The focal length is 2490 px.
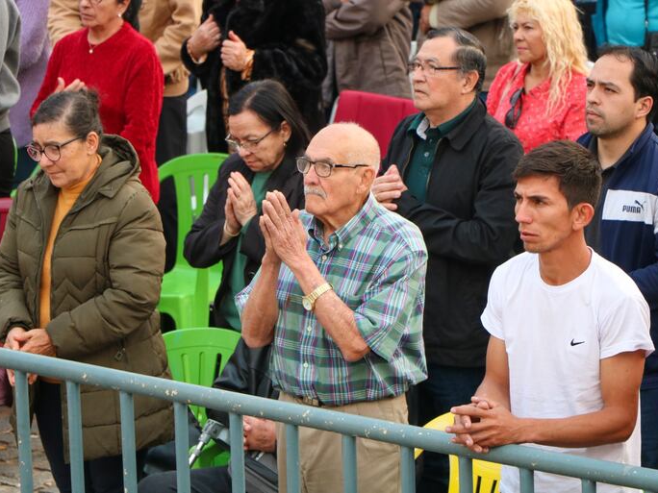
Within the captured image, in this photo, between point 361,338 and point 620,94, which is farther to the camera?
point 620,94

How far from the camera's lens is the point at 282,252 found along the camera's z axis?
7648 mm

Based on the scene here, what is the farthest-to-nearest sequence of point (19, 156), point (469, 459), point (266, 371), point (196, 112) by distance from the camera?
point (196, 112), point (19, 156), point (266, 371), point (469, 459)

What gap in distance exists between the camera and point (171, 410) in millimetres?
9708

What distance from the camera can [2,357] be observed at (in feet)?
24.3

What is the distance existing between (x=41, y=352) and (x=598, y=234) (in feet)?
6.90

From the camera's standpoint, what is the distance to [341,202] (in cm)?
795

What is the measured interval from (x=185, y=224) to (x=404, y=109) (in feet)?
4.47

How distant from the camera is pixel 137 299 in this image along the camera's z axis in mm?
9239

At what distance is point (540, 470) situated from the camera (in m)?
5.79

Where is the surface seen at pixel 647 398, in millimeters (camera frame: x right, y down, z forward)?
(1127, 537, 8810)

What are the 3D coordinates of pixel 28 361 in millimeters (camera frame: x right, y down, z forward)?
(-876, 337, 7258)

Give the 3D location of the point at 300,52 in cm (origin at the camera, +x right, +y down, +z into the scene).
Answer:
(-15, -102, 1313)

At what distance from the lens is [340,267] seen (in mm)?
7840

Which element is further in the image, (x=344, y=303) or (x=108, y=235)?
(x=108, y=235)

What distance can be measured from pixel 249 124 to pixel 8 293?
1.25 metres

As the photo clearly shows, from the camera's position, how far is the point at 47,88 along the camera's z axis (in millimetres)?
12994

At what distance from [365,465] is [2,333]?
6.85 feet

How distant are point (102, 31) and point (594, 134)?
158 inches

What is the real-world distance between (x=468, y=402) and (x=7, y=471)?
9.78 ft

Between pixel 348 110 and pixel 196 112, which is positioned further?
pixel 196 112

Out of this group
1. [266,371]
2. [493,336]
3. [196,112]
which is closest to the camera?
[493,336]

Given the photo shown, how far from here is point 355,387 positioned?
25.5ft
